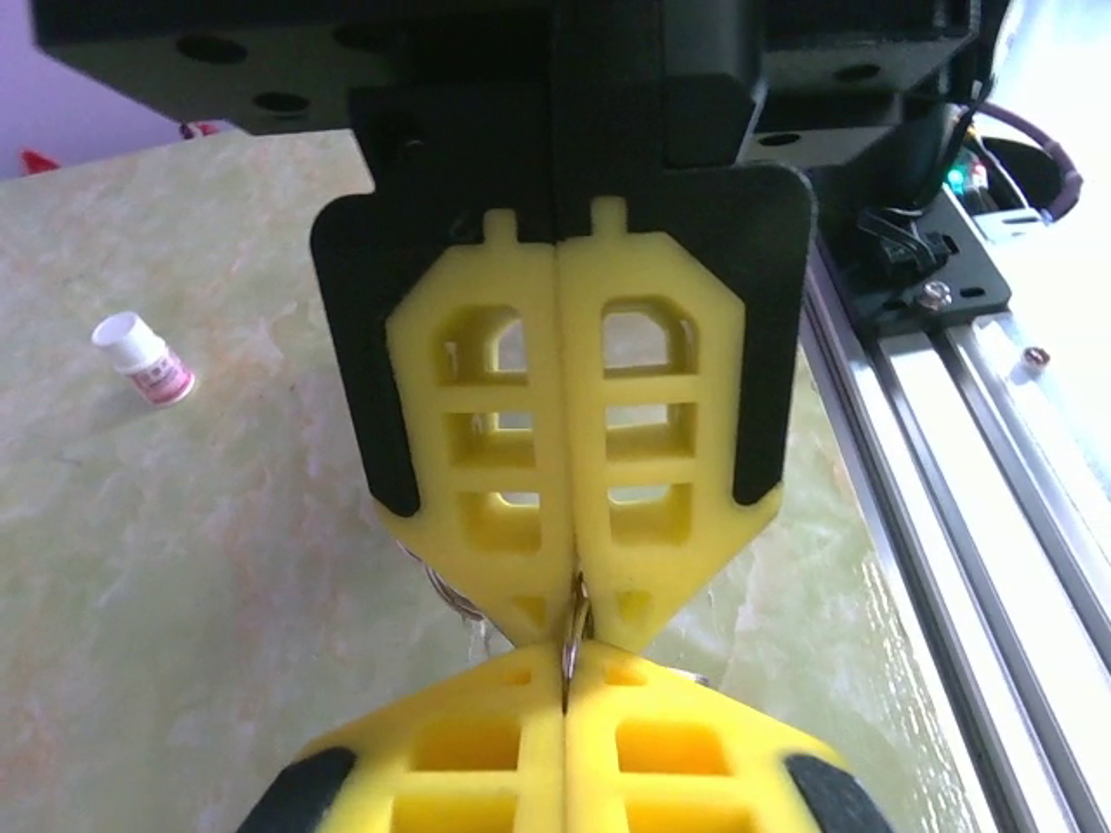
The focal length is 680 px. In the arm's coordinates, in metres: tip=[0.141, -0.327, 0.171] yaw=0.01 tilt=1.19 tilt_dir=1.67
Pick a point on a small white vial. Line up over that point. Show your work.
Small white vial: pixel (141, 356)
Going straight down, the gripper lands at: (563, 629)
Error right in the image ≈ -0.260 m
Error up in the image ≈ 0.213 m
Image right, in the arm's axes = (cos(yaw), sin(yaw)) = (cos(0.01), sin(0.01)) = (1.000, 0.010)
Image up, in the arm's axes = (-sin(yaw), cos(yaw)) = (-0.010, 1.000)
Move = error right × image right + error up × image up = -0.260 × (1.000, 0.010) + 0.213 × (-0.010, 1.000) = (-0.262, 0.210) m
New position = tip + move = (0.141, -0.327) + (-0.262, 0.210) = (-0.121, -0.117) m
Distance to move = √((-0.262)² + 0.210²) = 0.336 m
Lined up before moving (within 0.02 m)? 0.336 ≥ 0.02, so no
